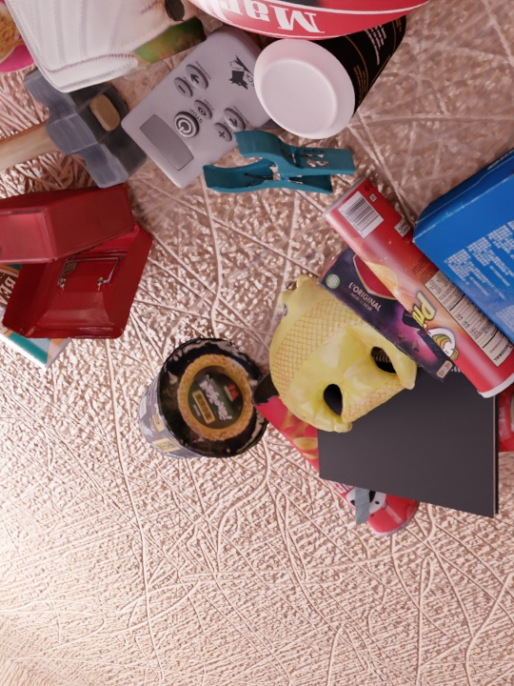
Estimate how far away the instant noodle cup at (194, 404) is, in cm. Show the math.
Edge pixels: (139, 420), (266, 421)
Real size parallel to the image plane ≈ 14.6 cm
Apparent size = √((266 - 139)² + (421 - 420)²) = 127 px
Focal length ≈ 870 px
Depth = focal length × real size / apparent size = 870 × 14.6 / 127 = 100.0 cm
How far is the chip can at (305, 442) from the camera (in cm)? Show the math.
Edge pixels: (256, 391), (408, 522)
Real size parallel to the image plane ≈ 23.0 cm
Apparent size = √((408 - 256)² + (522 - 391)²) = 201 px
Depth = focal length × real size / apparent size = 870 × 23.0 / 201 = 99.6 cm
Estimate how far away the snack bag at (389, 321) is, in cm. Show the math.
Edge pixels: (332, 262), (446, 376)
Real size parallel to the image plane ≈ 14.6 cm
Apparent size = √((446 - 332)² + (376 - 262)²) = 161 px
Depth = focal length × real size / apparent size = 870 × 14.6 / 161 = 78.9 cm
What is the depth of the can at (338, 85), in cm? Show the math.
Edge pixels: (253, 72), (399, 45)
Real size parallel to the image plane ≈ 10.2 cm
Apparent size = √((399 - 253)² + (72 - 45)²) = 148 px
Depth = focal length × real size / apparent size = 870 × 10.2 / 148 = 60.0 cm
